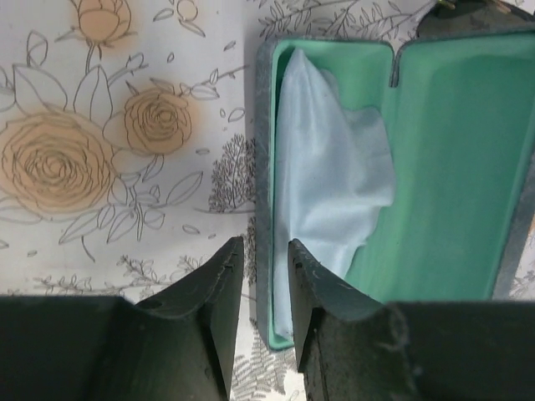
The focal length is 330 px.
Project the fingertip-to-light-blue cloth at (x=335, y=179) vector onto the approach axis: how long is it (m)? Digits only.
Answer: 0.031
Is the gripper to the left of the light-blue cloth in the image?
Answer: yes
